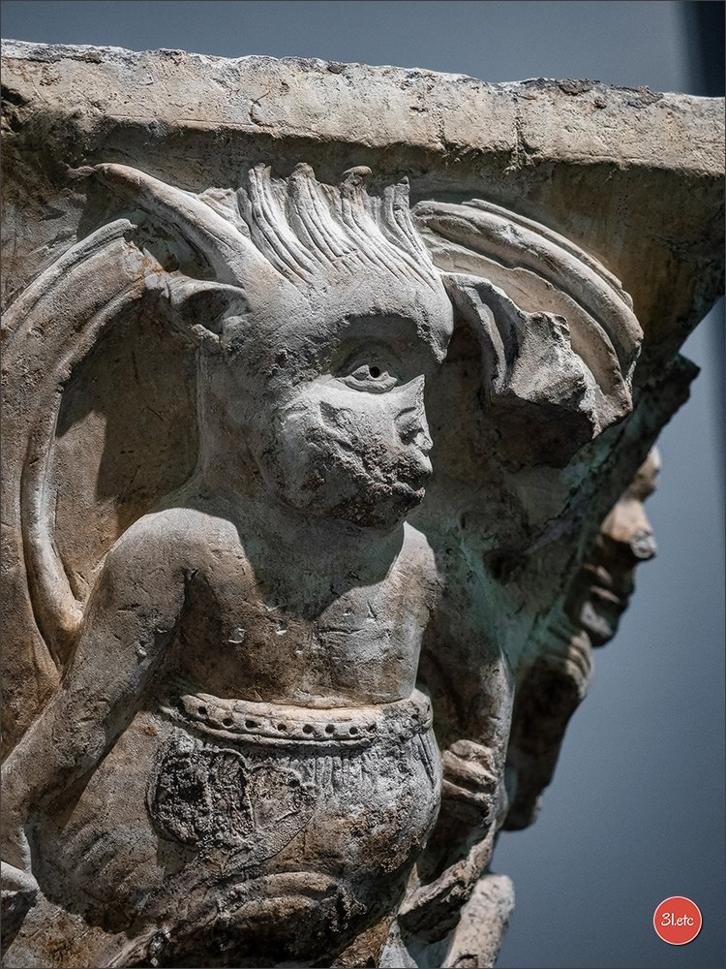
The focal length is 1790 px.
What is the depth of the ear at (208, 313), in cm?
130.0
